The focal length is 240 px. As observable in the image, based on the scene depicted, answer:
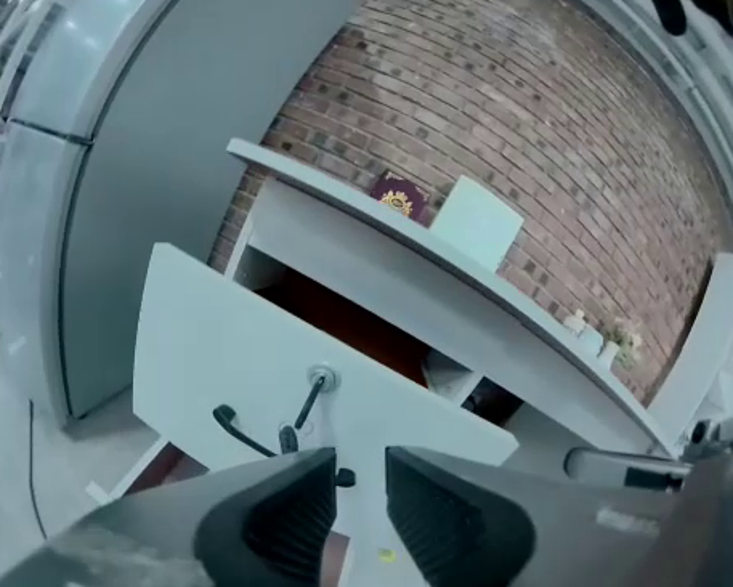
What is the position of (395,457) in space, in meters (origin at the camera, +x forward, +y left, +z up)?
(0.092, -0.013, -0.072)

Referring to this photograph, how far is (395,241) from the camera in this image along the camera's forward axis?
9.48 inches

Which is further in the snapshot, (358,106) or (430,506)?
(358,106)

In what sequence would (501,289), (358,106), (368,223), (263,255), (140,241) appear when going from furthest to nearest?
(358,106), (140,241), (263,255), (368,223), (501,289)

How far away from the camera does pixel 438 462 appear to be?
0.262 ft

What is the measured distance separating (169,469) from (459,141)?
1.045 meters

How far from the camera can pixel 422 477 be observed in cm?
7.5

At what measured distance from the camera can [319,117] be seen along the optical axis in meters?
0.700

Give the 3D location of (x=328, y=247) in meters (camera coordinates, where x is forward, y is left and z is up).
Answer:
(0.246, 0.039, 0.047)

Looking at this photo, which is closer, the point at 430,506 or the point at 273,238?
the point at 430,506

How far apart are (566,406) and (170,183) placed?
847mm

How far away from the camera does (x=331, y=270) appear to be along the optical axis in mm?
249

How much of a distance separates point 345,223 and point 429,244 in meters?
0.097

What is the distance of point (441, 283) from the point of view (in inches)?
9.60

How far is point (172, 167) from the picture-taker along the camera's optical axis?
41.7 centimetres

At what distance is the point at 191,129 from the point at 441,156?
0.675 metres

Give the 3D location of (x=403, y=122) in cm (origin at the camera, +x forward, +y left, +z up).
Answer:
(69.5, -11.7, 54.2)

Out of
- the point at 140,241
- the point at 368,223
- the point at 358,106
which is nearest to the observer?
the point at 368,223

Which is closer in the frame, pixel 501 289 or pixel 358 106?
pixel 501 289

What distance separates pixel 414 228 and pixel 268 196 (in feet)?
0.532

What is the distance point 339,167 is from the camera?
72.3 cm

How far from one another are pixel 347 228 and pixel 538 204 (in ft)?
2.606

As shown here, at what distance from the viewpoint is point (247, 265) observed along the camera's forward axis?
277 mm
